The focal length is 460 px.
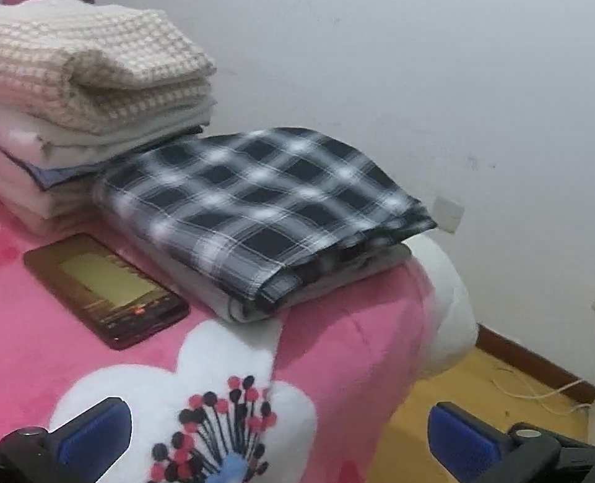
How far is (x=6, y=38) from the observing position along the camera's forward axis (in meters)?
0.326

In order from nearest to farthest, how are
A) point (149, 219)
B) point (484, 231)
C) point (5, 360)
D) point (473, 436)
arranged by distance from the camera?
1. point (473, 436)
2. point (5, 360)
3. point (149, 219)
4. point (484, 231)

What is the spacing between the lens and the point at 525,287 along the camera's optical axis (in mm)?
1172

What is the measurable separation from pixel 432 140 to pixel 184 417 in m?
1.087

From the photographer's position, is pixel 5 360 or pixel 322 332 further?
pixel 322 332

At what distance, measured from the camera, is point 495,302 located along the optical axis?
1.230 m

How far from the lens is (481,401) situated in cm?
110.5

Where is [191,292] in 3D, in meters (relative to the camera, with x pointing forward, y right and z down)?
(0.370, -0.086, 0.041)

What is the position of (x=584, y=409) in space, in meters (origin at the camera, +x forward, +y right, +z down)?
(1.128, 0.871, 0.474)

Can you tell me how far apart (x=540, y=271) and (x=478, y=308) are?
22.0 cm

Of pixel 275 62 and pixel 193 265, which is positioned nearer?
pixel 193 265

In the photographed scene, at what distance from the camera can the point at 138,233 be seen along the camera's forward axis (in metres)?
0.383

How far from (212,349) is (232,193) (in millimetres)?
154

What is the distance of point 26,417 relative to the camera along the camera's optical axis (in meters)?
0.235

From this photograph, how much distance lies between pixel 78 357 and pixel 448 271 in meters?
0.455

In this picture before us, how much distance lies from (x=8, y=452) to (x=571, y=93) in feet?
4.046

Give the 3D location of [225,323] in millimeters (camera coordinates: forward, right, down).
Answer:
(356, -57, 64)

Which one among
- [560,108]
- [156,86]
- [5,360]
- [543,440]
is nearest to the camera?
[543,440]

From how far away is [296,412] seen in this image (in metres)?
0.332

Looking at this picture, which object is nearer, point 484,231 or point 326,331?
point 326,331

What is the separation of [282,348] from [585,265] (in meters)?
1.051

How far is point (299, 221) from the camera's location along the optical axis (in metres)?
0.382

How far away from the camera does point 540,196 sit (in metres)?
1.084
